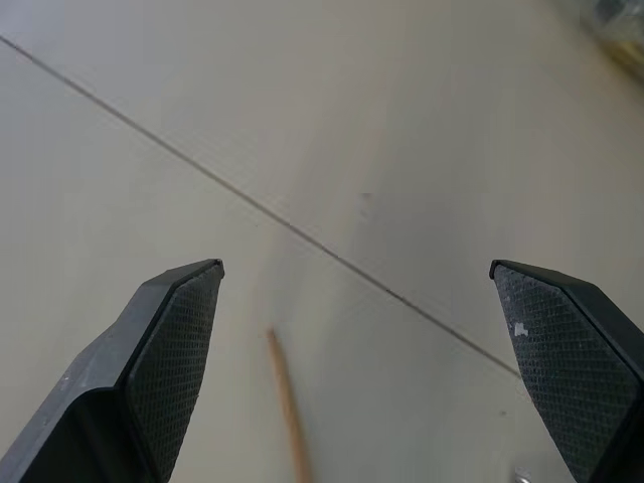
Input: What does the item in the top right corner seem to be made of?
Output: Clear plastic or glass
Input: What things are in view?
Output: Two dark gripper fingers, a thin brown stick, a pale surface with a dark line across it, part of a see-through item, and a small shiny object at the bottom edge.
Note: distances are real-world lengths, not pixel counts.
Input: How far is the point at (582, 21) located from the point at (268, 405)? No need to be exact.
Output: Roughly 13 in.
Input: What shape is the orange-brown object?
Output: It is long, thin and nearly straight, like a stick.
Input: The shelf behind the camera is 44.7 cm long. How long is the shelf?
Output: 44.7 cm
